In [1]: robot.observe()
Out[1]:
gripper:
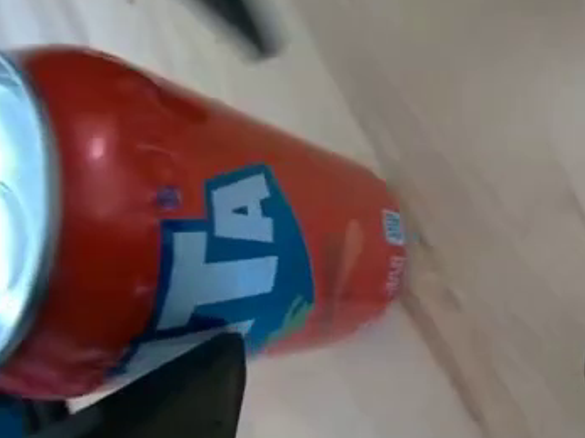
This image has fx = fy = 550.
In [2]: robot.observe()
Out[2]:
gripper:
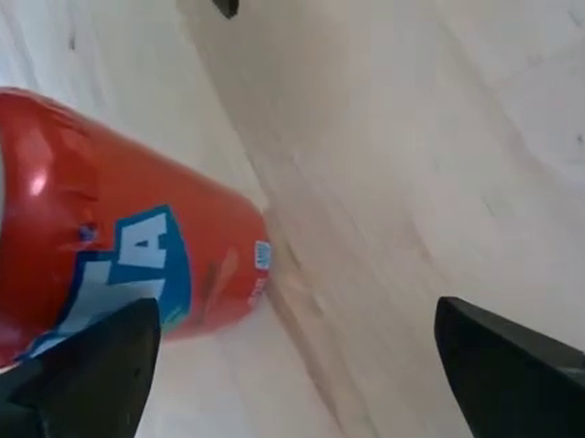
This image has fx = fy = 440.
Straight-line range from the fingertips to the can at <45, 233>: 61 mm.
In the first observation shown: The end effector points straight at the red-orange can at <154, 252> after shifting 44 mm to the left and 28 mm up.
